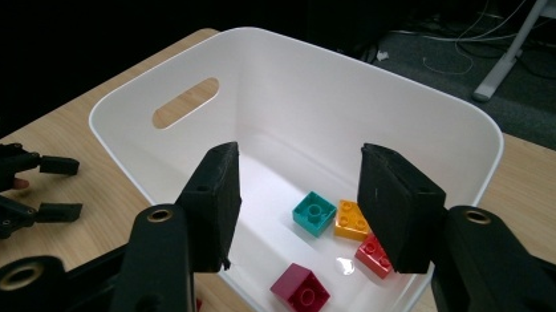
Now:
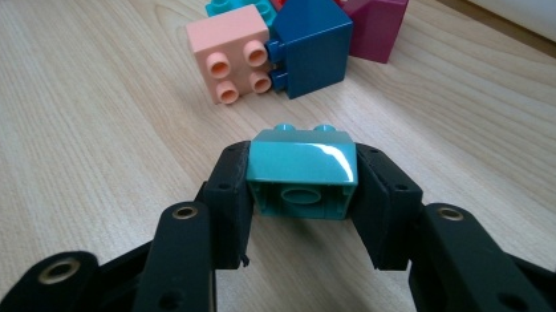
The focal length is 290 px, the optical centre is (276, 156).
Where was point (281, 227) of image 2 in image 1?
out of view
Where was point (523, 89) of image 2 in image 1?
out of view
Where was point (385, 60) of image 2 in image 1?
out of view
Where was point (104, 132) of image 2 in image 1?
out of view
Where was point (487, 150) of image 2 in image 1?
out of view
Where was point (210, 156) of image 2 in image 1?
out of view
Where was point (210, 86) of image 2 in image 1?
out of view
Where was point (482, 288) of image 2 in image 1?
on the gripper
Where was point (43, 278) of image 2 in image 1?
on the gripper
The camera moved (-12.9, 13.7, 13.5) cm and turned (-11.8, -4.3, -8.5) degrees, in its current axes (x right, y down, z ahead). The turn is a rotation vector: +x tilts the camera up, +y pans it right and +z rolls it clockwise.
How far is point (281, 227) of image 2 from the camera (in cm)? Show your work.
Same point in image 1: out of view, so can't triangulate
Depth by eye: about 10.1 cm
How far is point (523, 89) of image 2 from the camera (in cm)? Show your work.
Same point in image 1: out of view, so can't triangulate
Depth by eye: about 12.8 cm
